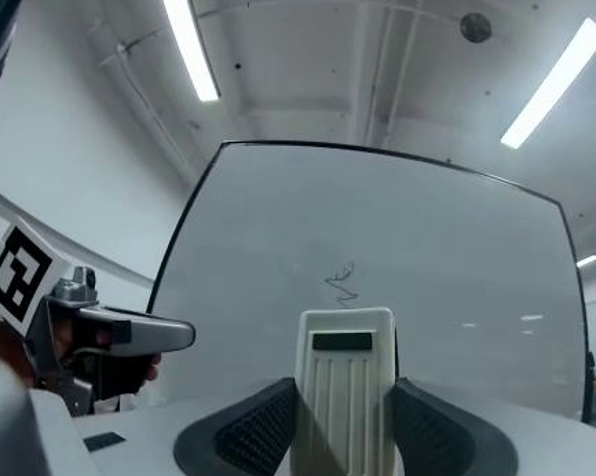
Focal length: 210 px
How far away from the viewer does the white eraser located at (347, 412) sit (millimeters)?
72 millimeters.

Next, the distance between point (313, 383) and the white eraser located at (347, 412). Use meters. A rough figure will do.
0.02 meters.

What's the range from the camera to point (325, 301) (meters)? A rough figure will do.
0.40 meters.

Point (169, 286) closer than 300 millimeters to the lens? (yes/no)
No.

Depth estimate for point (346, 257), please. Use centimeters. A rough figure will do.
43 centimeters.

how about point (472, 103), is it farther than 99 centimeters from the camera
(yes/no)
Yes.

